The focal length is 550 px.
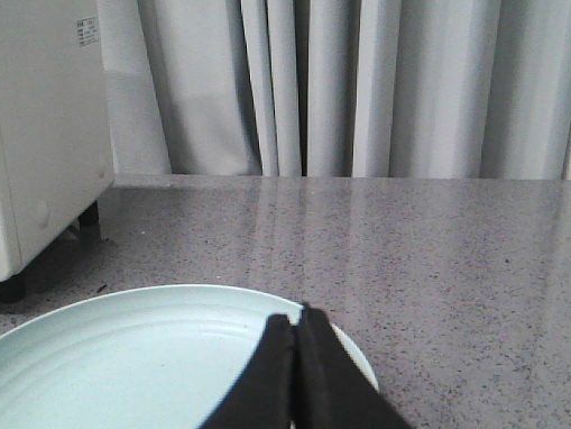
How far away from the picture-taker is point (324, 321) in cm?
10.7

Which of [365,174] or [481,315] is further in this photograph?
[365,174]

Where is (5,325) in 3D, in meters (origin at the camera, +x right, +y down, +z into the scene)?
(-0.173, 0.068, 0.350)

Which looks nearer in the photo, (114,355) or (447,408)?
(447,408)

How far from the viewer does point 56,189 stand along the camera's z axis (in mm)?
402

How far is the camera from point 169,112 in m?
0.688

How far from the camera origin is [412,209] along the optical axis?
0.558 meters

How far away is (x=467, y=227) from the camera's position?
0.512 m

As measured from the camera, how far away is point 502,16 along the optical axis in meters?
0.627

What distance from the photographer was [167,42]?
65.8cm

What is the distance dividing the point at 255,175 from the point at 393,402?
45.7cm

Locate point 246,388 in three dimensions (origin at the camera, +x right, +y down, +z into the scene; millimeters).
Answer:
(-6, 26, 84)

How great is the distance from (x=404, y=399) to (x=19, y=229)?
252 mm

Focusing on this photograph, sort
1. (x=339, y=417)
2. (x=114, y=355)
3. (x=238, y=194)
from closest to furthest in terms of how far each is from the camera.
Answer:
(x=339, y=417) < (x=114, y=355) < (x=238, y=194)

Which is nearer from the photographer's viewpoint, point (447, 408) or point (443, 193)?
point (447, 408)

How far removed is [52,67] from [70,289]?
15.5 cm

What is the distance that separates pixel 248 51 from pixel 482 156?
0.321 metres

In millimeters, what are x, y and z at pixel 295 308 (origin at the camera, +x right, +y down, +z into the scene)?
(6, 54, 320)

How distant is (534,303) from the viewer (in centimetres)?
37.8

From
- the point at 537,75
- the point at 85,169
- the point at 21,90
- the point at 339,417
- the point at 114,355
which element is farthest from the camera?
the point at 537,75

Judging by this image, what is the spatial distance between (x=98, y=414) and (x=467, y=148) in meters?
0.537

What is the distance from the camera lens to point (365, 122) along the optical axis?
655 mm

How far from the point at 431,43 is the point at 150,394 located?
521 millimetres
